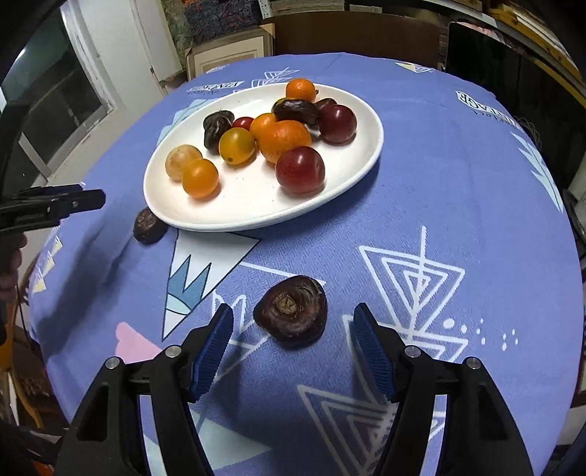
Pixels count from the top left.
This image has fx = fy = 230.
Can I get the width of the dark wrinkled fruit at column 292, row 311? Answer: 4.0 centimeters.
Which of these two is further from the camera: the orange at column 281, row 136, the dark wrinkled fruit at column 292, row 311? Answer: The orange.
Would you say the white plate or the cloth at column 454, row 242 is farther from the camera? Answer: The white plate.
